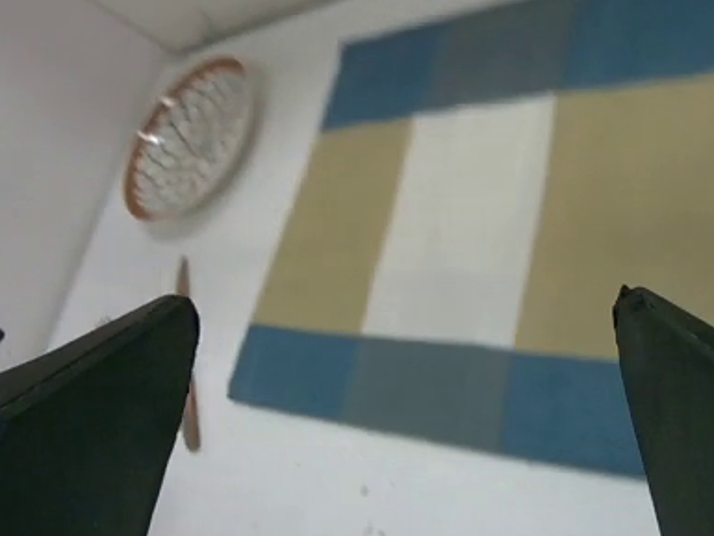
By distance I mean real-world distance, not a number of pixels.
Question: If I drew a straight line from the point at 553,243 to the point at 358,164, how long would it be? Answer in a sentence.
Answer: A string stretched from the point at 553,243 to the point at 358,164 would measure 218 millimeters.

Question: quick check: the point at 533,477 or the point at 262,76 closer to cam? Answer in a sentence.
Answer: Weighing the point at 533,477 against the point at 262,76 for camera distance, the nearer is the point at 533,477.

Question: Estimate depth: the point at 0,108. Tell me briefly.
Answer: The depth of the point at 0,108 is 883 millimeters.

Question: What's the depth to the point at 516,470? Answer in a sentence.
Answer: The distance between the lens and the point at 516,470 is 438 millimeters.

